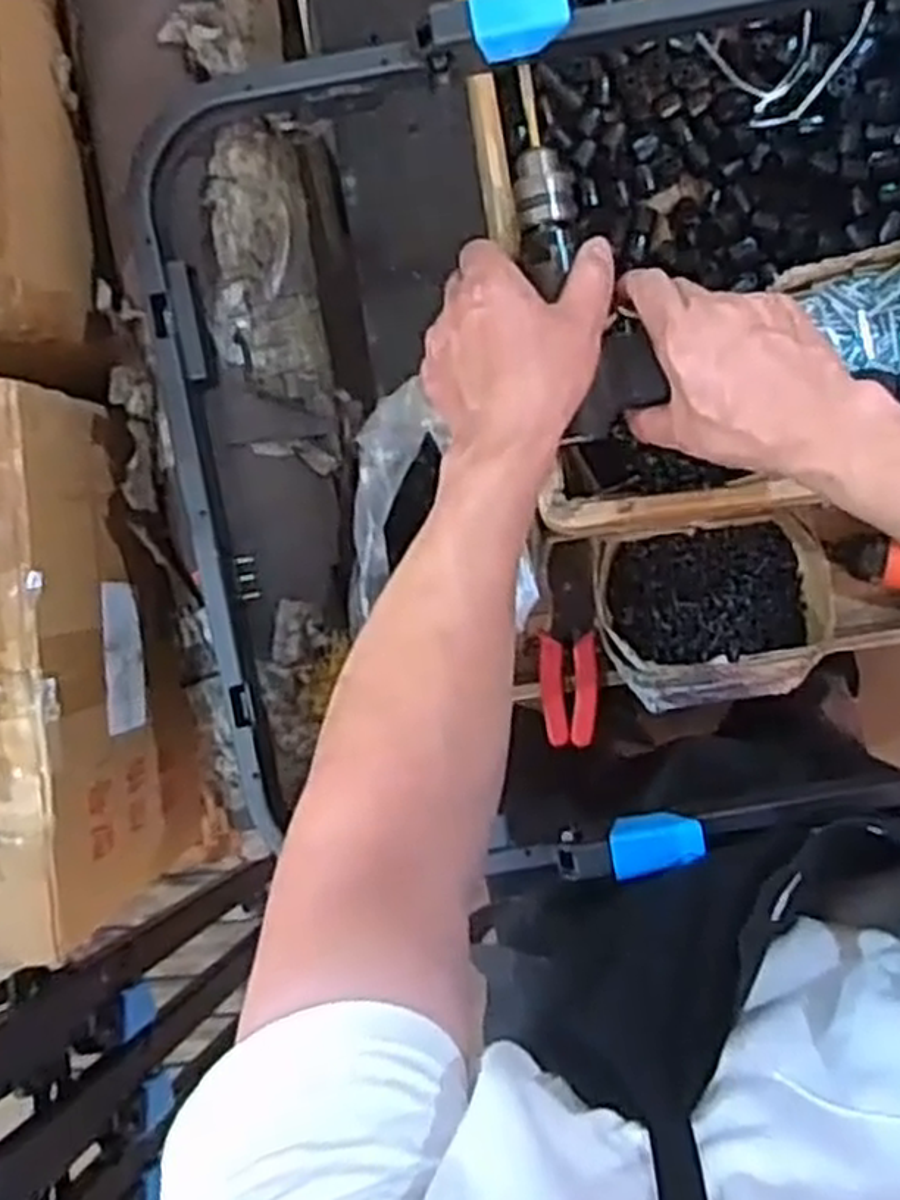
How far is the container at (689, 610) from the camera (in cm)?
81.7
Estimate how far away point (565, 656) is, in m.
0.849
